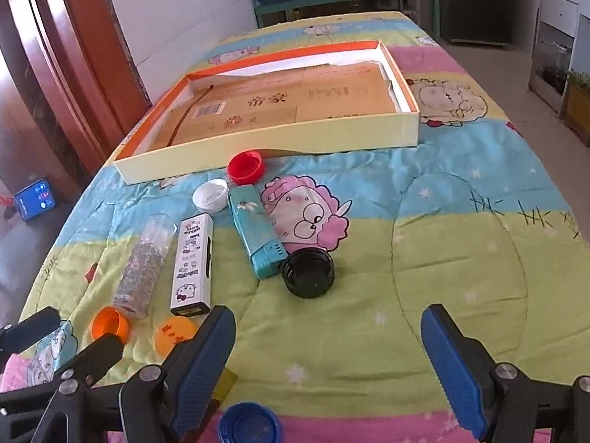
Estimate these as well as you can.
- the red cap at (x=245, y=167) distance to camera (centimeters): 25.6
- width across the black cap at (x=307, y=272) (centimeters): 3.0
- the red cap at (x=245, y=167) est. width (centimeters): 3.2
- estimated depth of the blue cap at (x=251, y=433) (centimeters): 12.2
